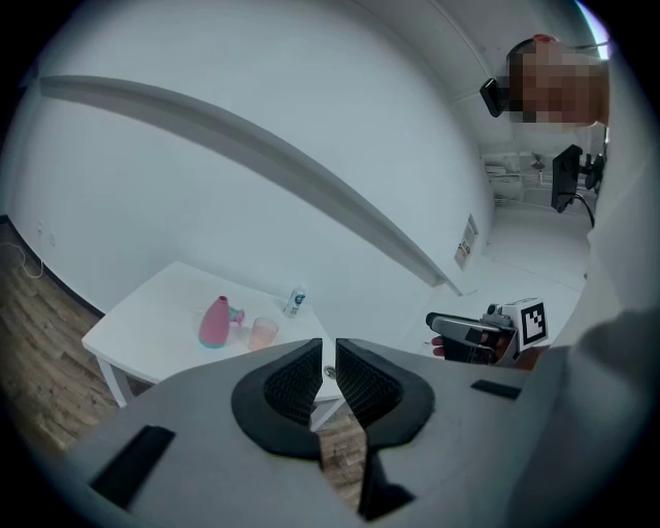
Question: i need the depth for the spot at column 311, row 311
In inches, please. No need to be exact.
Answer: Around 37 inches.

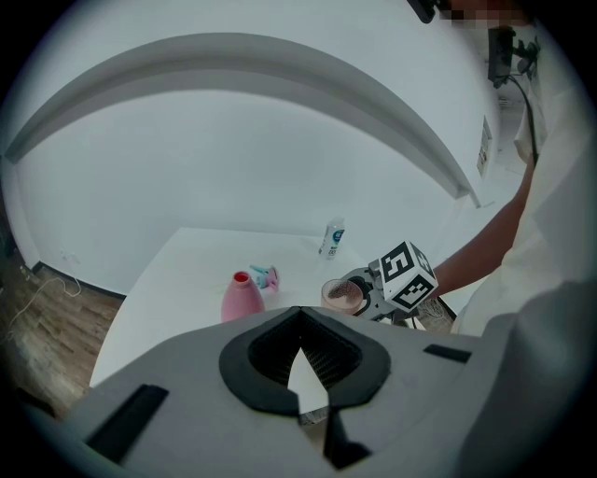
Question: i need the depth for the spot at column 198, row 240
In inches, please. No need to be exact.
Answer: Around 18 inches.

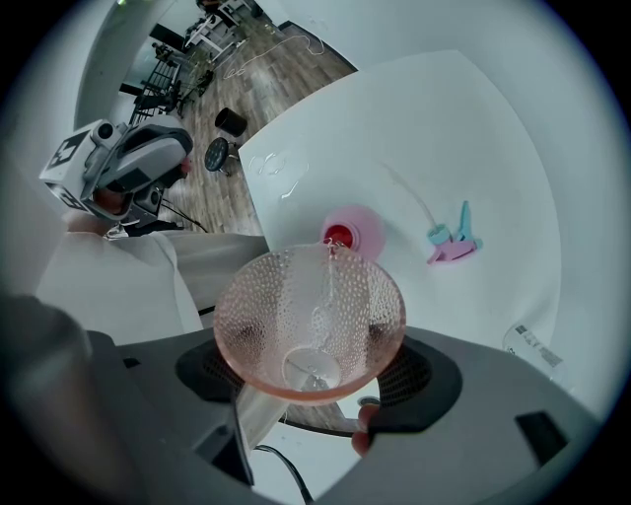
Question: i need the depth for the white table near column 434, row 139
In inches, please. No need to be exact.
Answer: Around 7 inches.

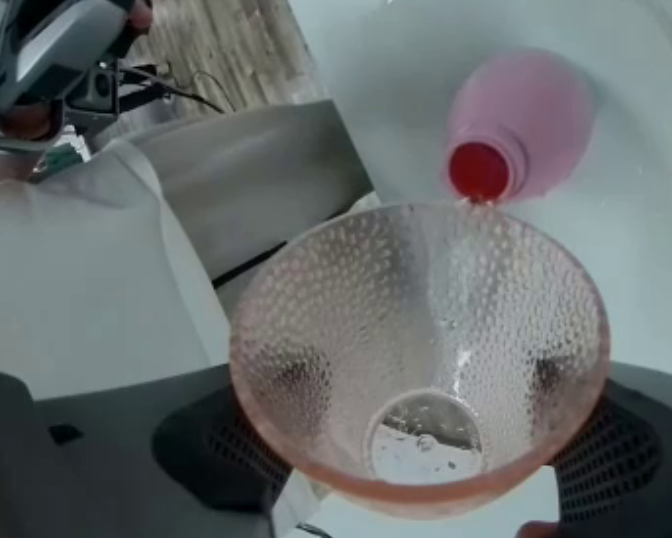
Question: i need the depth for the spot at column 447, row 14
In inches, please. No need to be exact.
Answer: Around 6 inches.

